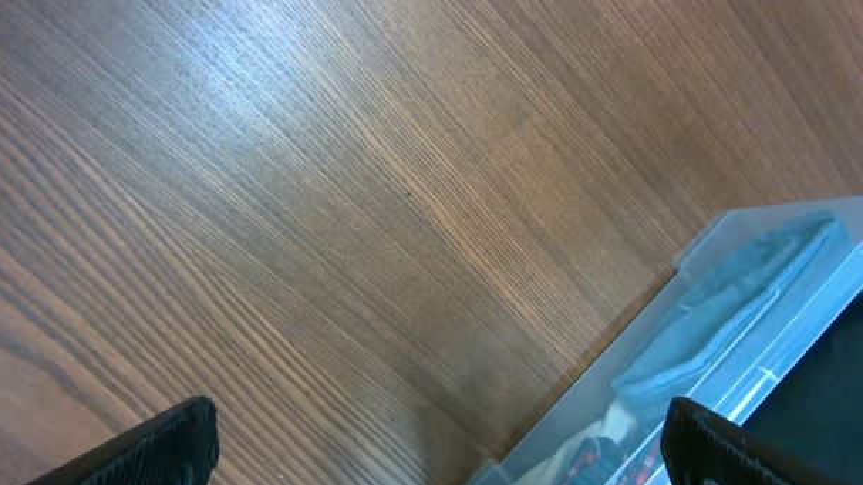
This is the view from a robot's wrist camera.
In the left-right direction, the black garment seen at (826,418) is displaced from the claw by 21.8cm to the right.
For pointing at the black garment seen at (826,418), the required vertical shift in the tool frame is down.
